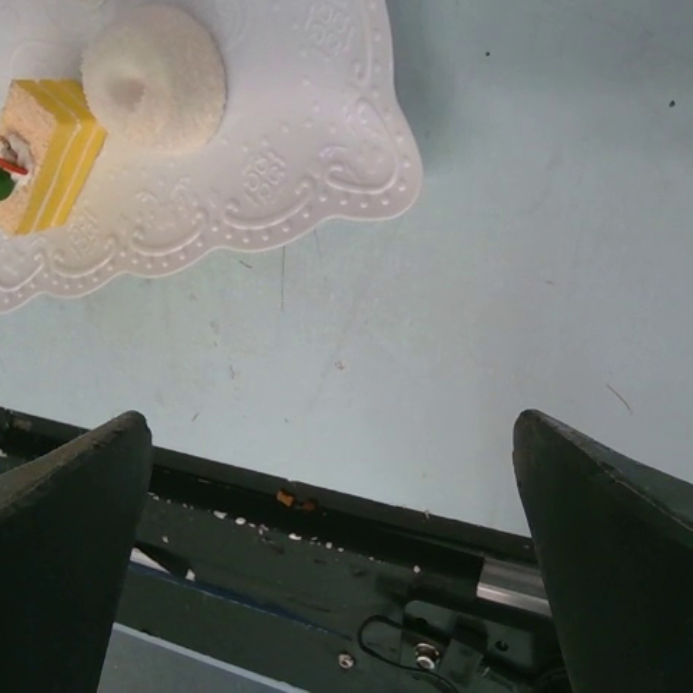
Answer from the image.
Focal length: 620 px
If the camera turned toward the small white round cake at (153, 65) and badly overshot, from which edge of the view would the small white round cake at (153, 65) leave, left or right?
right
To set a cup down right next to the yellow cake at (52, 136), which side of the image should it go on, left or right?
left
